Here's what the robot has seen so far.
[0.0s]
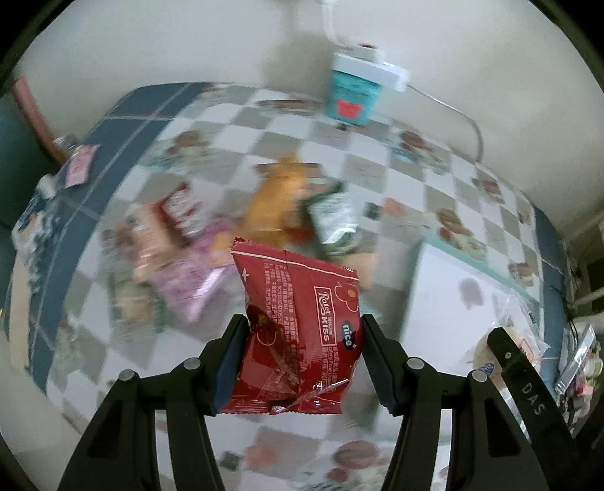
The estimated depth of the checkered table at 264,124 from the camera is 32.8 centimeters.
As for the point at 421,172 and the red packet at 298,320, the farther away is the point at 421,172.
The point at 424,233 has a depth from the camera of 28.3 centimeters.
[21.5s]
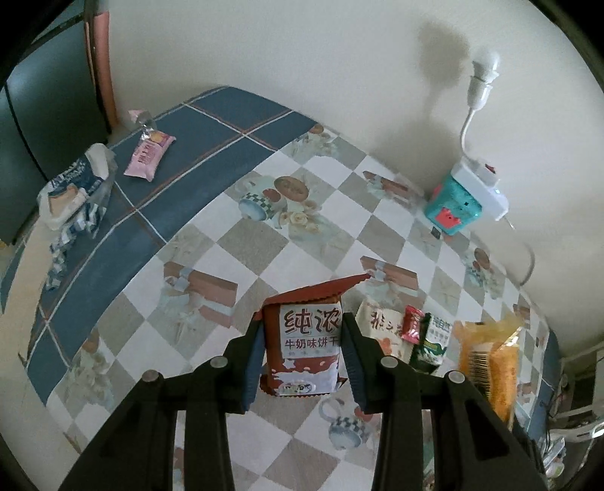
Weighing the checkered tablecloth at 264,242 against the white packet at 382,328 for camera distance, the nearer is the white packet.
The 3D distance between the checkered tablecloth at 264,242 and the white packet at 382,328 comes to 17.1 centimeters.
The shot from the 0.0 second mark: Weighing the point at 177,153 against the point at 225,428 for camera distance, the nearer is the point at 225,428.
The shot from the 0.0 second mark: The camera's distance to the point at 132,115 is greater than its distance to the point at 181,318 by 11.4 centimeters.
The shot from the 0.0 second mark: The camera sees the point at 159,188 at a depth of 27.0 centimeters.
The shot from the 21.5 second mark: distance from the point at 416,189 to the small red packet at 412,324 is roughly 27.6 centimeters
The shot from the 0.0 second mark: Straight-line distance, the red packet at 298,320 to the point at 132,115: 55.5 centimeters.
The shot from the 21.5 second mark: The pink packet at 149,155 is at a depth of 26.4 centimeters.
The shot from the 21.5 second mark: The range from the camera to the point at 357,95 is 33.6 centimeters.
